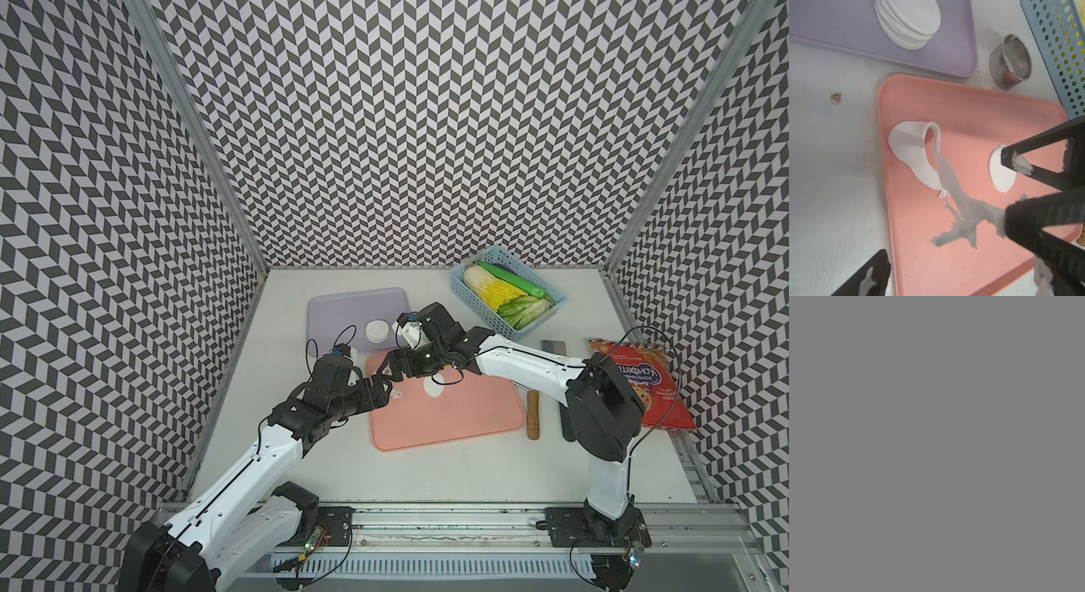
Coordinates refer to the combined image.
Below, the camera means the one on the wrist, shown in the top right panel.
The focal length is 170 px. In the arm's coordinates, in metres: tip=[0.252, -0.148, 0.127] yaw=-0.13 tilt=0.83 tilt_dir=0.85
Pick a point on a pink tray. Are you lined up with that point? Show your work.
Pink tray: pixel (959, 115)
Where the gripper would land if lowered straight down: (898, 218)
Gap right in the picture ≈ 0.081 m
Gap up in the picture ≈ 0.134 m
Picture right, in the arm's axes = (cos(yaw), sin(yaw)) = (cos(-0.13), sin(-0.13)) = (0.992, -0.130)
Picture up, in the arm's axes = (-sin(yaw), cos(yaw)) = (0.130, 0.992)
Move = gap right × picture right + gap up × picture up = 0.081 × (0.992, -0.130) + 0.134 × (0.130, 0.992) = (0.098, 0.122) m
Target = tip + move = (0.252, -0.148) + (0.098, 0.122) = (0.350, -0.026) m
Distance to move = √(0.098² + 0.122²) = 0.156 m
Lined up (within 0.02 m)? 0.156 ≥ 0.02, so no
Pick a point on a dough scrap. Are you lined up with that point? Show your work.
Dough scrap: pixel (908, 150)
Where the gripper would land if lowered straight down: (898, 218)
Gap right in the picture ≈ 0.007 m
Gap up in the picture ≈ 0.073 m
Picture right, in the arm's axes = (cos(yaw), sin(yaw)) = (cos(-0.13), sin(-0.13)) = (0.992, -0.130)
Picture up, in the arm's axes = (-sin(yaw), cos(yaw)) = (0.130, 0.992)
Move = gap right × picture right + gap up × picture up = 0.007 × (0.992, -0.130) + 0.073 × (0.130, 0.992) = (0.016, 0.072) m
Target = tip + move = (0.252, -0.148) + (0.016, 0.072) = (0.268, -0.076) m
Distance to move = √(0.016² + 0.072²) = 0.074 m
Lined up (within 0.02 m)? 0.074 ≥ 0.02, so no
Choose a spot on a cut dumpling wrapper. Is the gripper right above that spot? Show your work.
Cut dumpling wrapper: pixel (1001, 179)
Where the gripper would land if lowered straight down: (898, 218)
Gap right in the picture ≈ 0.160 m
Gap up in the picture ≈ 0.045 m
Picture right, in the arm's axes = (cos(yaw), sin(yaw)) = (cos(-0.13), sin(-0.13)) = (0.992, -0.130)
Picture up, in the arm's axes = (-sin(yaw), cos(yaw)) = (0.130, 0.992)
Move = gap right × picture right + gap up × picture up = 0.160 × (0.992, -0.130) + 0.045 × (0.130, 0.992) = (0.165, 0.024) m
Target = tip + move = (0.252, -0.148) + (0.165, 0.024) = (0.417, -0.124) m
Distance to move = √(0.165² + 0.024²) = 0.167 m
Lined up (within 0.02 m)? 0.167 ≥ 0.02, so no
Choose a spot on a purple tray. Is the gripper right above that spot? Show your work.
Purple tray: pixel (806, 33)
Where the gripper would land if lowered straight down: (898, 218)
Gap right in the picture ≈ -0.104 m
Gap up in the picture ≈ 0.176 m
Picture right, in the arm's axes = (cos(yaw), sin(yaw)) = (cos(-0.13), sin(-0.13)) = (0.992, -0.130)
Picture up, in the arm's axes = (-sin(yaw), cos(yaw)) = (0.130, 0.992)
Move = gap right × picture right + gap up × picture up = -0.104 × (0.992, -0.130) + 0.176 × (0.130, 0.992) = (-0.080, 0.188) m
Target = tip + move = (0.252, -0.148) + (-0.080, 0.188) = (0.172, 0.040) m
Distance to move = √((-0.080)² + 0.188²) = 0.204 m
Lined up (within 0.02 m)? 0.204 ≥ 0.02, so no
